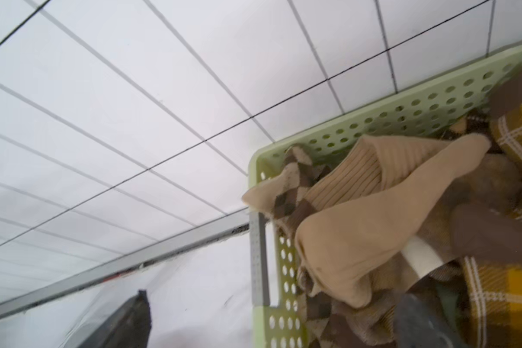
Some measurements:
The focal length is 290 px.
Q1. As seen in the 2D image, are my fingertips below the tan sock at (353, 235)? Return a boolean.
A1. True.

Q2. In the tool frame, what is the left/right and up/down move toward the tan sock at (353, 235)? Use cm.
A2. Right by 6.1 cm, down by 6.7 cm.

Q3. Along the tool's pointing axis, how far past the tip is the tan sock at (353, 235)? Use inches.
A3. Roughly 4.2 in.

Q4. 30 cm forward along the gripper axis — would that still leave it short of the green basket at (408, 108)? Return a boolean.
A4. False

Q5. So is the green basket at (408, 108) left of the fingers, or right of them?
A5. Right.

